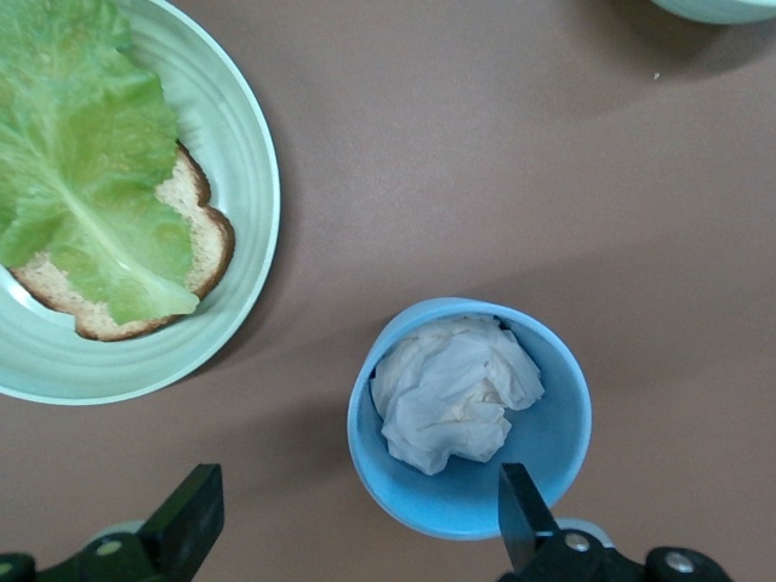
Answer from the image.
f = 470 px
Operator: distance from camera to the cup at <451, 503>?
1) 27.3 cm
2) 17.2 cm
3) 43.5 cm
Robot: 2
Operator: How much should the end effector move right or left, up or down, and forward or back to get to the plate at <52, 366>?
1) 16.1 cm left, 2.0 cm up and 7.2 cm forward
2) 16.1 cm right, 2.0 cm up and 7.2 cm forward
3) 16.1 cm left, 2.0 cm down and 7.2 cm forward
4) 16.1 cm right, 2.0 cm down and 7.2 cm forward
Robot: 1
Operator: If you want to line up with the cup at <451, 503>, is it a left or a right move?
1) left
2) right
Robot: 2
